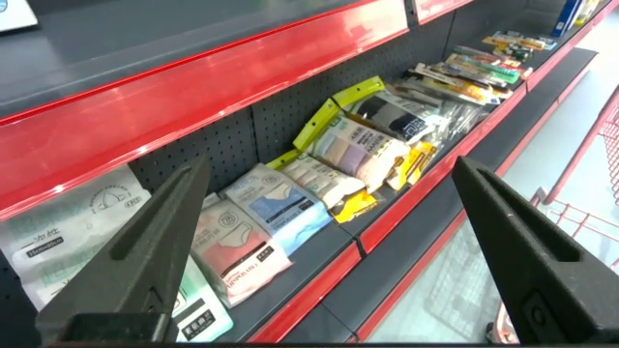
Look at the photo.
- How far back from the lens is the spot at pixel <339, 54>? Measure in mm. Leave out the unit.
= 272
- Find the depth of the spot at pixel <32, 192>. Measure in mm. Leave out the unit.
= 158
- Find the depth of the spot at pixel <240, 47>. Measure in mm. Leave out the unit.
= 213
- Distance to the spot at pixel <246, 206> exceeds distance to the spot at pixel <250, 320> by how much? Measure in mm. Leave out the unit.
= 106
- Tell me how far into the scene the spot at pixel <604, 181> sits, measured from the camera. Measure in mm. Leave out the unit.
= 1495
